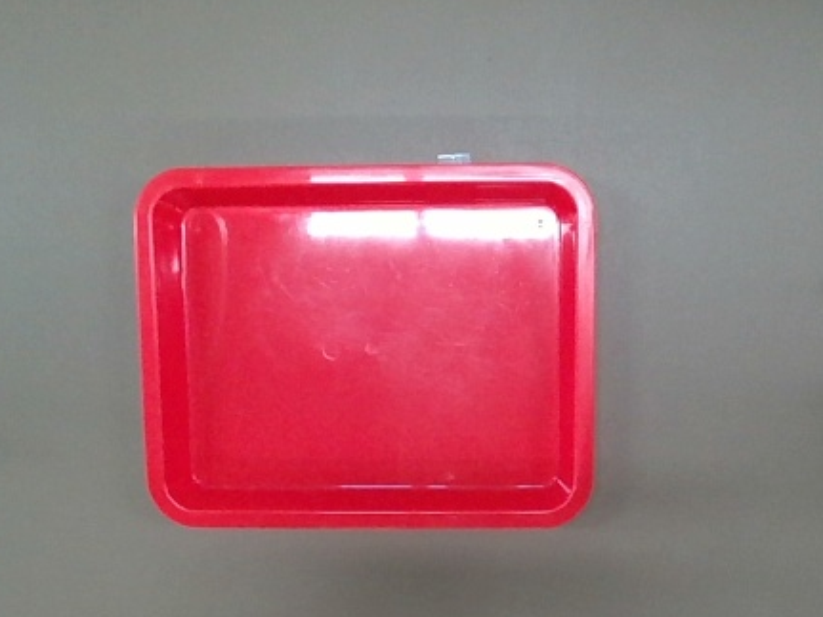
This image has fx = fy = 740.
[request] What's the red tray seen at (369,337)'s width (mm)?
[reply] 331 millimetres.
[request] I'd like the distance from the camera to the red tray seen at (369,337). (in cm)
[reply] 56 centimetres.
